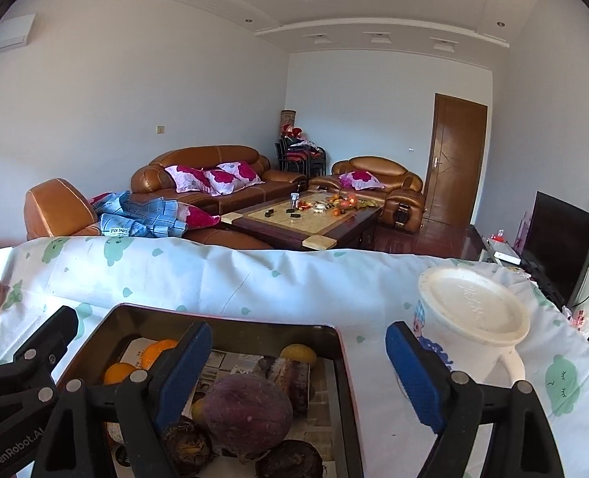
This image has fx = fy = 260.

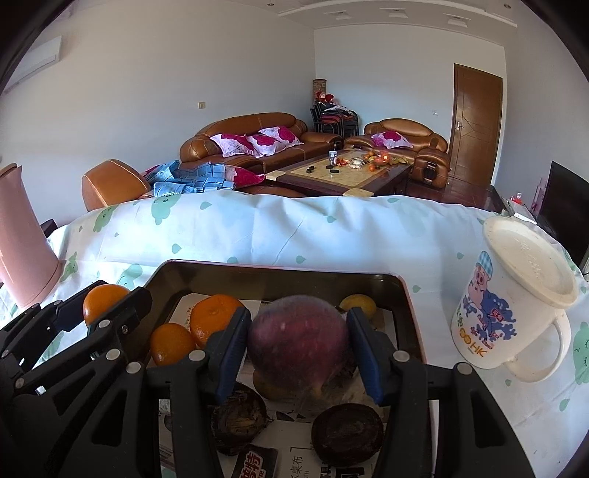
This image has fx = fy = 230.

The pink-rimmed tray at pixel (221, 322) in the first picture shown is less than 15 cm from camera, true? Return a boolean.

false

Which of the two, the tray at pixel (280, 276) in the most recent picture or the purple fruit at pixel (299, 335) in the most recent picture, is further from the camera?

The tray is the farther one.

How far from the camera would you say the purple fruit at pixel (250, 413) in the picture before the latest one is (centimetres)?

About 10.4 cm.

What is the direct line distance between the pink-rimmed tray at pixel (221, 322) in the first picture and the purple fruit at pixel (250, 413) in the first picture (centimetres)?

roughly 9.6 cm

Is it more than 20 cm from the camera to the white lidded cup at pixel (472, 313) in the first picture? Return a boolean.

false

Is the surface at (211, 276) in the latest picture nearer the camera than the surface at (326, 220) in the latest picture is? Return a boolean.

true

